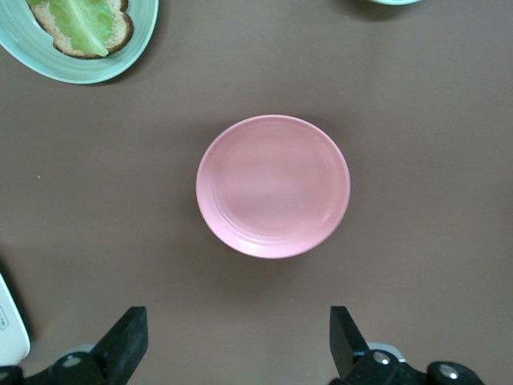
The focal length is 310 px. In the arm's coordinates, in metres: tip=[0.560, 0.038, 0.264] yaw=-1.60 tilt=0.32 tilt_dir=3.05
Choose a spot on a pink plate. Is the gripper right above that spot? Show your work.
Pink plate: pixel (273, 184)
Going straight down, the gripper lands at: (254, 162)
Offset right in the image ≈ 0.026 m
Offset up in the image ≈ -0.032 m
Image right, in the arm's axes = (cos(yaw), sin(yaw)) = (cos(-1.60), sin(-1.60)) = (-0.029, -1.000)
Image up, in the arm's axes = (-sin(yaw), cos(yaw)) = (1.000, -0.029)
Move = offset right × image right + offset up × image up = 0.026 × (-0.029, -1.000) + (-0.032) × (1.000, -0.029) = (-0.033, -0.025) m
Target = tip + move = (0.560, 0.038) + (-0.033, -0.025) = (0.527, 0.013) m
Distance to move = √((-0.033)² + (-0.025)²) = 0.041 m
Lined up (within 0.02 m)? 0.041 ≥ 0.02, so no
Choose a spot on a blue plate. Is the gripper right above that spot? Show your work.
Blue plate: pixel (22, 36)
Going straight down, the gripper lands at: (254, 162)
Offset right in the image ≈ -0.259 m
Offset up in the image ≈ 0.156 m
Image right, in the arm's axes = (cos(yaw), sin(yaw)) = (cos(-1.60), sin(-1.60)) = (-0.029, -1.000)
Image up, in the arm's axes = (-sin(yaw), cos(yaw)) = (1.000, -0.029)
Move = offset right × image right + offset up × image up = -0.259 × (-0.029, -1.000) + 0.156 × (1.000, -0.029) = (0.164, 0.254) m
Target = tip + move = (0.560, 0.038) + (0.164, 0.254) = (0.724, 0.292) m
Distance to move = √(0.164² + 0.254²) = 0.302 m
Lined up (within 0.02 m)? 0.302 ≥ 0.02, so no
